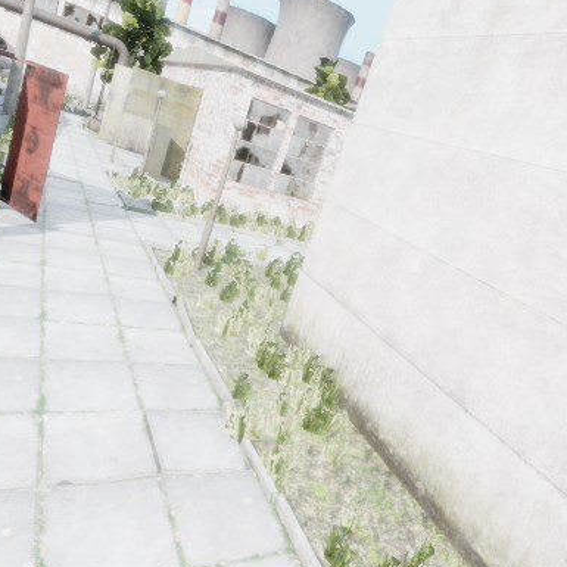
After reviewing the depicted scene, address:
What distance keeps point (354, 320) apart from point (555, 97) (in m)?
3.82

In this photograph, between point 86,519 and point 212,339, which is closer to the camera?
point 86,519

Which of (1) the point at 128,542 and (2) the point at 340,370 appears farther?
(2) the point at 340,370

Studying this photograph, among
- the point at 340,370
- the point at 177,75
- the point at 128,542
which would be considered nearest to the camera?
the point at 128,542

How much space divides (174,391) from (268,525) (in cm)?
214

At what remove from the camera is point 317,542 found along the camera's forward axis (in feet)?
15.0

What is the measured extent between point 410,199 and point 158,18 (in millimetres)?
28853

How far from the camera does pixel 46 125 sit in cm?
945

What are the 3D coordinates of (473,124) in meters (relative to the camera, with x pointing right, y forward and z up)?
(2.29, 5.40, 1.92)

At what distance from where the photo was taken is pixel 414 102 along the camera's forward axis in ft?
20.8

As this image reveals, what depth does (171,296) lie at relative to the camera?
28.1 ft

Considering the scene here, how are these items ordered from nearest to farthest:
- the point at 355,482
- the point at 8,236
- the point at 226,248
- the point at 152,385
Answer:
the point at 355,482, the point at 152,385, the point at 8,236, the point at 226,248

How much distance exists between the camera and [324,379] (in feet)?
22.9

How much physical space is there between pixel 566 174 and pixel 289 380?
4.47 meters

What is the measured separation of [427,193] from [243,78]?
39.8 feet

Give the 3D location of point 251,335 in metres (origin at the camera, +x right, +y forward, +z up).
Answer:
(-0.52, 8.06, -0.83)

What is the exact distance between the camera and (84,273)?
849 centimetres

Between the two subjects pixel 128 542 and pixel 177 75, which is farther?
pixel 177 75

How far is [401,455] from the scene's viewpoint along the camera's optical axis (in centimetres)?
583

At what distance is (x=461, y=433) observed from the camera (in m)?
5.11

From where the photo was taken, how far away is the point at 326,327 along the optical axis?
7479 mm

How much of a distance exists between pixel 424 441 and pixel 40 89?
31.3 feet

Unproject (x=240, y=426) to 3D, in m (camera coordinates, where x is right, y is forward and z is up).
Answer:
(-0.44, 5.24, -1.50)
